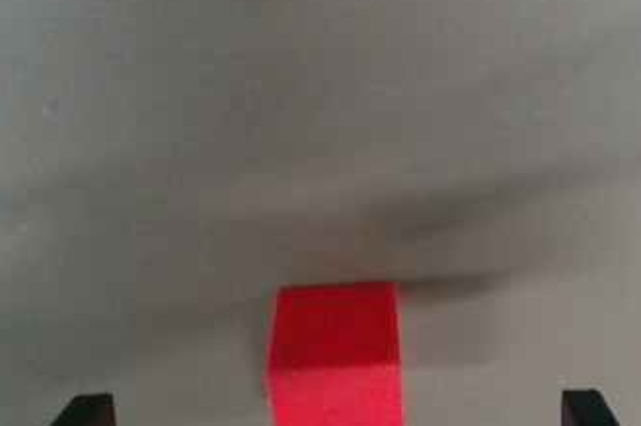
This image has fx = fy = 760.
Q1. How far is the fingertip position from the red cube? Use m.
A1. 0.031m.

